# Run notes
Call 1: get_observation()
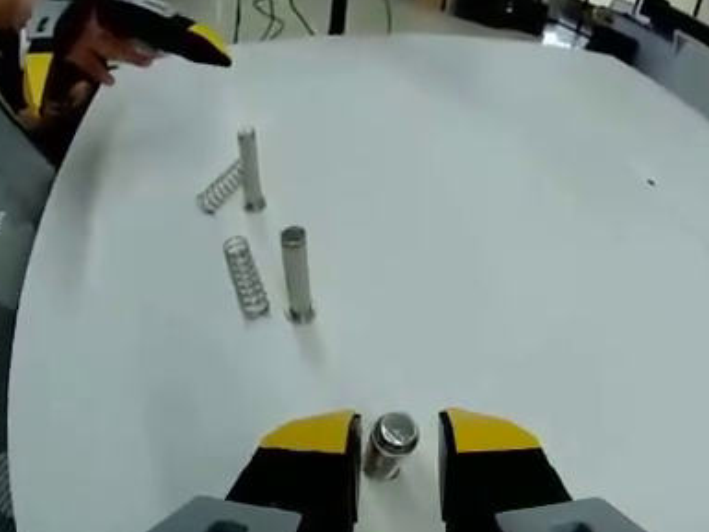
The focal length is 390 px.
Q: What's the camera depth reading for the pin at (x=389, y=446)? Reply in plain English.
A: From the look of it, the pin at (x=389, y=446) is 11.9 cm from the camera.
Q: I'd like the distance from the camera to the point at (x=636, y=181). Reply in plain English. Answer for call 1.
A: From the lens, the point at (x=636, y=181) is about 33.9 cm away.
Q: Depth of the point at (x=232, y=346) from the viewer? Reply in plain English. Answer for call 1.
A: Looking through the camera, the point at (x=232, y=346) is about 19.4 cm away.
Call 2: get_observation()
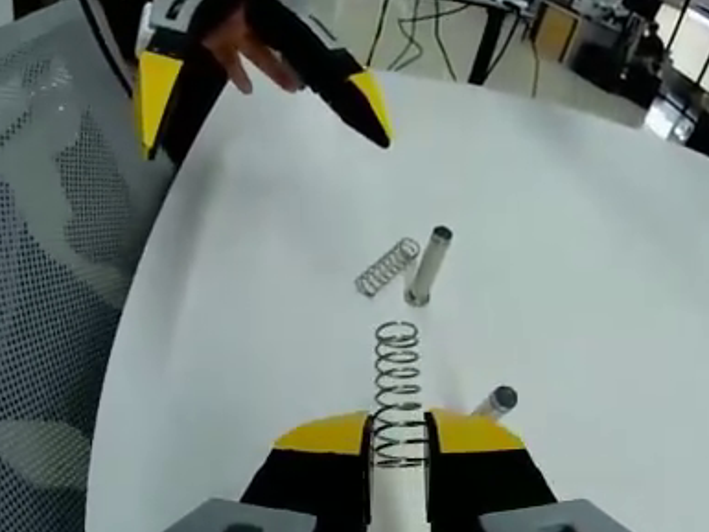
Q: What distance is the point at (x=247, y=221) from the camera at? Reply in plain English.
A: The point at (x=247, y=221) is at a depth of 27.8 cm.
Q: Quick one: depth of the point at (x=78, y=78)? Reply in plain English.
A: The point at (x=78, y=78) has a depth from the camera of 19.7 cm.
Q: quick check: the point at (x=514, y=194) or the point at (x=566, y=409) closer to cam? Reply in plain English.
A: Checking the point at (x=514, y=194) against the point at (x=566, y=409), the one with less depth is the point at (x=566, y=409).
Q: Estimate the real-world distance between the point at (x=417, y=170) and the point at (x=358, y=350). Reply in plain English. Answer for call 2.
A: Taking depth into account, the point at (x=417, y=170) and the point at (x=358, y=350) are 20.2 cm apart.
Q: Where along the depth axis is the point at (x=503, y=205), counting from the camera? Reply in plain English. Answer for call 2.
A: The distance from the camera to the point at (x=503, y=205) is 33.8 cm.
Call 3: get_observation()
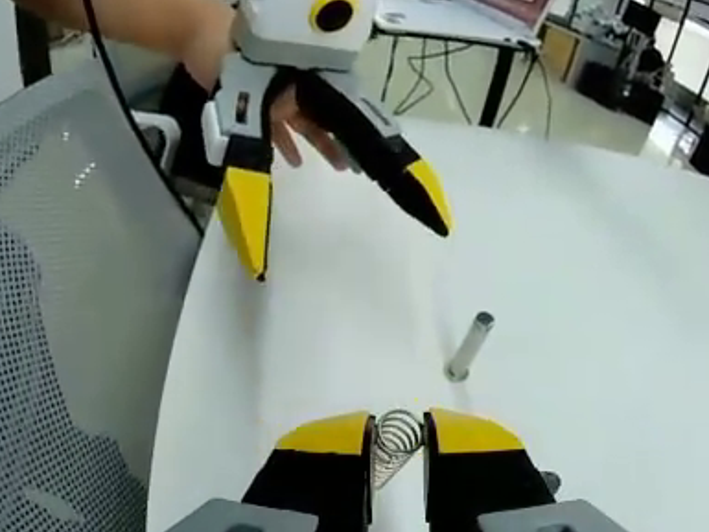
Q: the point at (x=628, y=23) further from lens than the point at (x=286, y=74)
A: Yes
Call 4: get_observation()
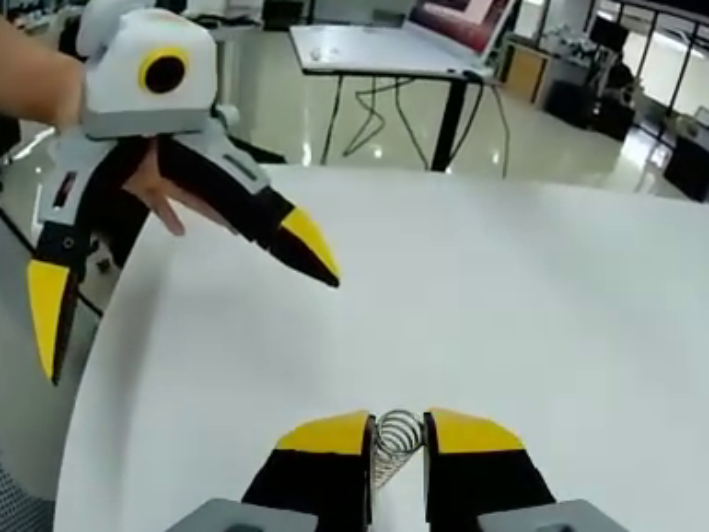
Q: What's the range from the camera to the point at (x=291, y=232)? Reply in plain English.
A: In this image, the depth of the point at (x=291, y=232) is roughly 21.5 cm.
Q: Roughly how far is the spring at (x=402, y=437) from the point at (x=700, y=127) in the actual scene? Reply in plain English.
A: The estimated distance from the point at (x=700, y=127) to the spring at (x=402, y=437) is 533.1 cm.
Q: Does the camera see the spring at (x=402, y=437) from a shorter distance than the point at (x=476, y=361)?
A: Yes
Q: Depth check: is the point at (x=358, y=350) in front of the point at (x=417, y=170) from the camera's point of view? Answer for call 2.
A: Yes
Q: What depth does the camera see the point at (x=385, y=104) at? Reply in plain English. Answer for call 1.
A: The point at (x=385, y=104) is at a depth of 39.8 cm.
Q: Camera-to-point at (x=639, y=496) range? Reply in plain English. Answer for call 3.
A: The point at (x=639, y=496) appears at a camera distance of 17.3 cm.
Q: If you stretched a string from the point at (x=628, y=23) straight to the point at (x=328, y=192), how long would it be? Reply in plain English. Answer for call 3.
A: Between the point at (x=628, y=23) and the point at (x=328, y=192), the distance is 509.3 cm.
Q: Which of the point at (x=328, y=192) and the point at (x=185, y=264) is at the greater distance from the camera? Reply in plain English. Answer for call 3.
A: As for the point at (x=328, y=192) and the point at (x=185, y=264), the farther away is the point at (x=328, y=192).
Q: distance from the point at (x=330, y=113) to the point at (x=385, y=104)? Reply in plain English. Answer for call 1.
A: The point at (x=330, y=113) and the point at (x=385, y=104) are 6.6 cm apart.
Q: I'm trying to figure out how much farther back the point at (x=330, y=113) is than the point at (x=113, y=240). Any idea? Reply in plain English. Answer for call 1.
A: Behind the point at (x=113, y=240), at a greater camera distance, sits the point at (x=330, y=113), by 13.6 cm.
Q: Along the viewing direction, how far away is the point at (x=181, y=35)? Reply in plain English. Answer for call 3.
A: The camera is separated from the point at (x=181, y=35) by 22.5 cm.
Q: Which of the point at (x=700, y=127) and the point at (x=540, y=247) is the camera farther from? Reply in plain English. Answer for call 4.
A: Out of the point at (x=700, y=127) and the point at (x=540, y=247), the one further from the camera is the point at (x=700, y=127).
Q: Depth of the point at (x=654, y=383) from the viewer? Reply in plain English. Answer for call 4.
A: The point at (x=654, y=383) lies at roughly 26.5 cm from the camera.
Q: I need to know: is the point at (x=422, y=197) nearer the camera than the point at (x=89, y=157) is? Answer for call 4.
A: No
